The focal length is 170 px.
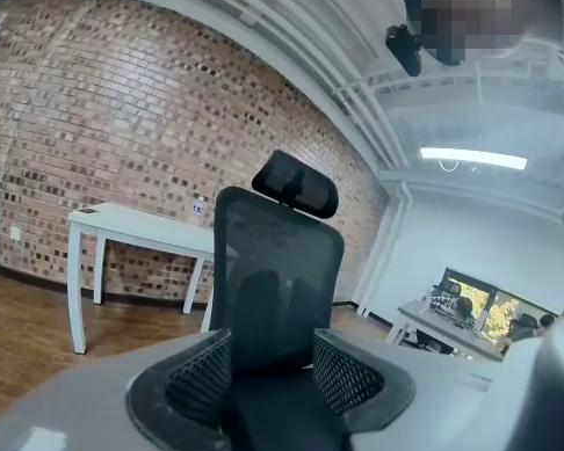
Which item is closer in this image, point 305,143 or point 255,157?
point 255,157

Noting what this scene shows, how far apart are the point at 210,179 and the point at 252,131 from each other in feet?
1.79

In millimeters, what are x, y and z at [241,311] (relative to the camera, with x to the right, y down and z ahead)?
(-106, 229, 423)

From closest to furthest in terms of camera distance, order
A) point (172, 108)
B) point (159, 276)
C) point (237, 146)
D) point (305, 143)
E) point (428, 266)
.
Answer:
point (172, 108), point (159, 276), point (237, 146), point (305, 143), point (428, 266)

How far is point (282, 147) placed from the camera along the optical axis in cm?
161.5

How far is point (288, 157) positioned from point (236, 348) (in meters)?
0.62

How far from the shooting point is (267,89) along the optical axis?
1402 mm

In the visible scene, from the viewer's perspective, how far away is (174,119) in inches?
40.37

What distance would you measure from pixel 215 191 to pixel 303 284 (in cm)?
106.7

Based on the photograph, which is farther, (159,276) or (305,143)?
(305,143)

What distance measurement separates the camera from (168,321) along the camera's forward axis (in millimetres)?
1030

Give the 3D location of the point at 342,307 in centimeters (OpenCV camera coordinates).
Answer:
(111.1, 144.7, 283.3)

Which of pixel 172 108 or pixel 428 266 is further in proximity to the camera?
pixel 428 266

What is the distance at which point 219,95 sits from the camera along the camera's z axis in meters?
1.18

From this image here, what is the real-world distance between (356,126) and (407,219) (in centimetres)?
188.6

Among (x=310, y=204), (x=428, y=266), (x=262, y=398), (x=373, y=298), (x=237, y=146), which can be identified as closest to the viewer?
(x=262, y=398)

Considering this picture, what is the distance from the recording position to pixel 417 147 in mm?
2318

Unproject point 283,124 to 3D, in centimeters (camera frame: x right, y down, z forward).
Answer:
(2.5, -96.1, 157.5)

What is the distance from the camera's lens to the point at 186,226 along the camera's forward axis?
1.11 meters

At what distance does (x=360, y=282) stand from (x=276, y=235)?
10.682 feet

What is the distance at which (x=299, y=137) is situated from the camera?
171.7cm

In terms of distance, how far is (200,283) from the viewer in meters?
1.33

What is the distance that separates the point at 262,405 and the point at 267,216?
1.820ft
